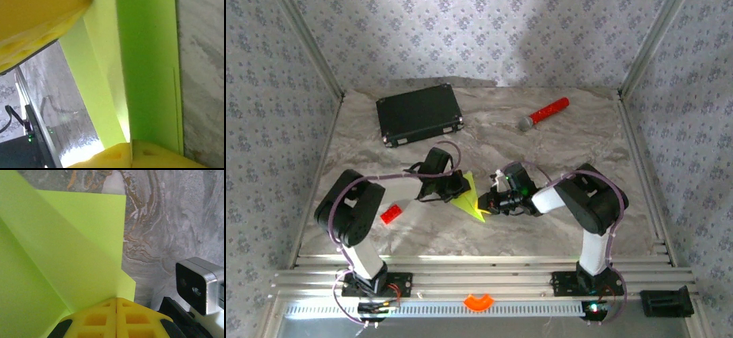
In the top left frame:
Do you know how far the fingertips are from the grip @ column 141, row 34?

~4.7 centimeters.

